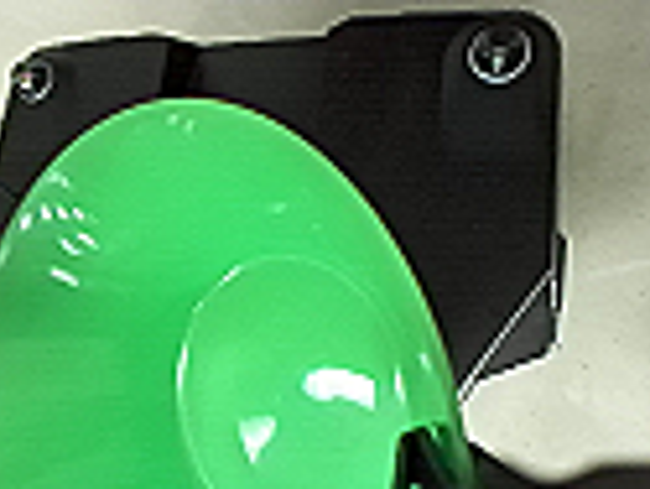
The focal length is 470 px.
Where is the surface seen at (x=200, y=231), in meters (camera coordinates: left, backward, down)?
(0.046, -0.179, -0.005)

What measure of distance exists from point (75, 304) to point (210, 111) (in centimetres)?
9.3

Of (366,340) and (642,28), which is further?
(642,28)

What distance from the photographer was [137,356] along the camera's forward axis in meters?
0.191

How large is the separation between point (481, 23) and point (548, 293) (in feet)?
0.830

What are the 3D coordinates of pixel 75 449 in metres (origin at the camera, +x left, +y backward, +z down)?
(0.094, -0.186, 0.078)

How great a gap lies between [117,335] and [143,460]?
4.8cm

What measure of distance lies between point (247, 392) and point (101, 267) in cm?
7.3

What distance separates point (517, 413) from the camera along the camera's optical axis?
2.123 ft

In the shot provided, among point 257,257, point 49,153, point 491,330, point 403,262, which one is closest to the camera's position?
point 403,262

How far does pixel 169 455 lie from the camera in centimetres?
18.4

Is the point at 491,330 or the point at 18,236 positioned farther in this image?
the point at 491,330

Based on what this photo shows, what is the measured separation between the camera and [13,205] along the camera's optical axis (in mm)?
573

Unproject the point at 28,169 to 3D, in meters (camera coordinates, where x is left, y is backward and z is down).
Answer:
(0.346, -0.581, -0.089)

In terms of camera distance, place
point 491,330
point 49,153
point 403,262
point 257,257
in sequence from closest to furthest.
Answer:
point 403,262 → point 257,257 → point 491,330 → point 49,153

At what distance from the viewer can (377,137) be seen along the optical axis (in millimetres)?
438

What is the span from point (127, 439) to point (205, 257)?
0.250ft

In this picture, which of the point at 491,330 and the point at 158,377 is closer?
the point at 158,377

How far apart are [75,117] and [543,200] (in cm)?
52.3

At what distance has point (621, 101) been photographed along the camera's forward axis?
2.046ft

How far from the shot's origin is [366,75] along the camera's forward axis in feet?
1.485

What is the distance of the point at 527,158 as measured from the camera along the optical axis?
393 mm

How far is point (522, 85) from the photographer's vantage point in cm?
40.3
